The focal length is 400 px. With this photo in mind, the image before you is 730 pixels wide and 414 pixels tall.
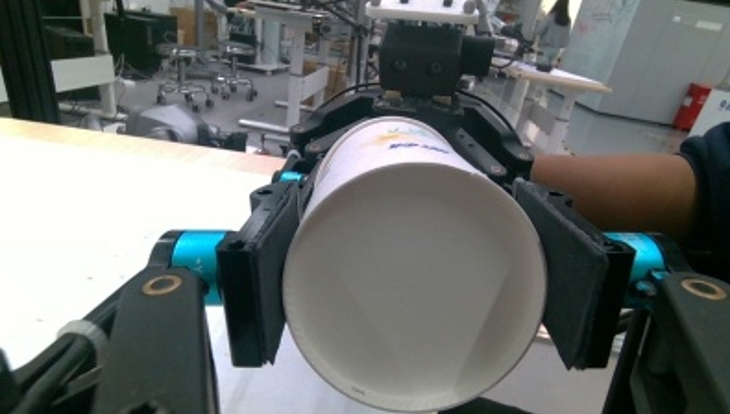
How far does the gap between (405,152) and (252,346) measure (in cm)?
5.0

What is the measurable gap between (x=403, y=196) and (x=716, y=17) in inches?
225.20

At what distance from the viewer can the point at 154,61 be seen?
11.811 feet

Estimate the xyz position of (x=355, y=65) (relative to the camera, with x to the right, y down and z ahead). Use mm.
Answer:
(-40, -614, 1741)

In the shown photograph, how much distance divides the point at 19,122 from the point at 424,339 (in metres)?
0.68

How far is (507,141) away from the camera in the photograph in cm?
19.9

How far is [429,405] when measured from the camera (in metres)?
0.08

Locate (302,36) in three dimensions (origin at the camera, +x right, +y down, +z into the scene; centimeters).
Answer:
(-37.9, -103.3, 241.9)

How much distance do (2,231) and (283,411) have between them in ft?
0.89

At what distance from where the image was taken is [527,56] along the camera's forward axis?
308.3cm

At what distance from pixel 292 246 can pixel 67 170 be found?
44.9cm

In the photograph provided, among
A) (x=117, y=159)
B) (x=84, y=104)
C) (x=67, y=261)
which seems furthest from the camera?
(x=84, y=104)

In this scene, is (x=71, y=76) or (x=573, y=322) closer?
(x=573, y=322)

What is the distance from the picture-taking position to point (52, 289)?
0.26m

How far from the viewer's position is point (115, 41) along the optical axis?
3.31 meters

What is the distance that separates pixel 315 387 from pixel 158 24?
435.2cm

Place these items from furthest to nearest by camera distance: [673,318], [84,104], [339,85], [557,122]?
[339,85], [557,122], [84,104], [673,318]

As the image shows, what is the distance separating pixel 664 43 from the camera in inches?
167.23

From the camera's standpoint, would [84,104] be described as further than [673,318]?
Yes

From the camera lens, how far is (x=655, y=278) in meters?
0.07

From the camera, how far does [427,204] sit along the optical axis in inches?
3.12

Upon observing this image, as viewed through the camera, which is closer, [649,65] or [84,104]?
[84,104]

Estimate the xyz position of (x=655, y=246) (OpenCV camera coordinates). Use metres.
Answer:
(0.059, 0.008, 0.080)
